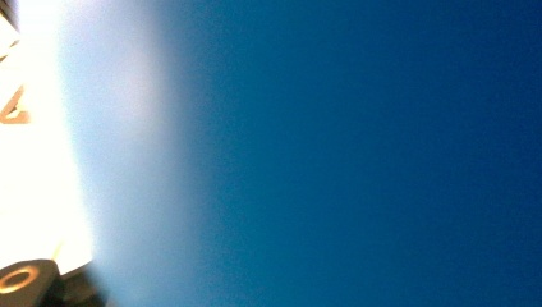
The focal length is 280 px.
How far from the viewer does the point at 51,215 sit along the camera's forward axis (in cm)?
32.0

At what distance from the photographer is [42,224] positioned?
0.308m

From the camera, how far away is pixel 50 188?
1.117 feet

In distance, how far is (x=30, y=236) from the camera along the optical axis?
295 mm
